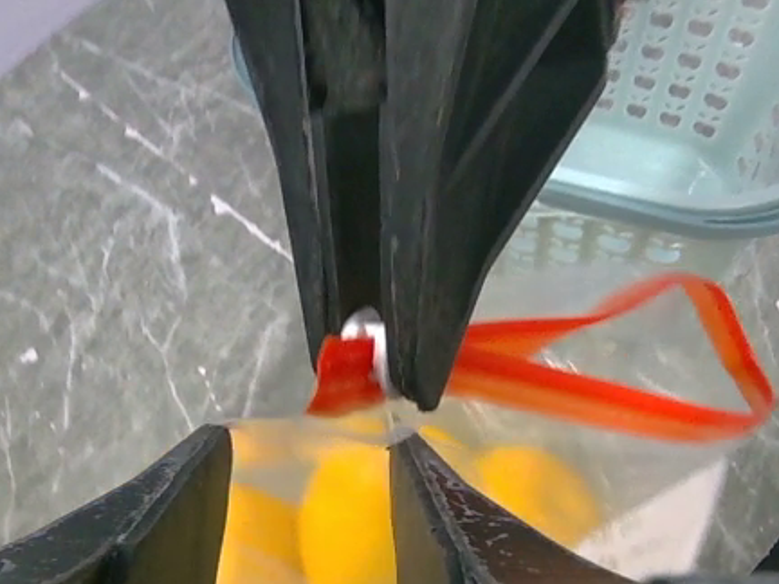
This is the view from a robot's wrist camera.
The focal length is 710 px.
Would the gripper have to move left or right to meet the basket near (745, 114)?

right

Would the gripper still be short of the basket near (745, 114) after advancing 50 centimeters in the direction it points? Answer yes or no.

no

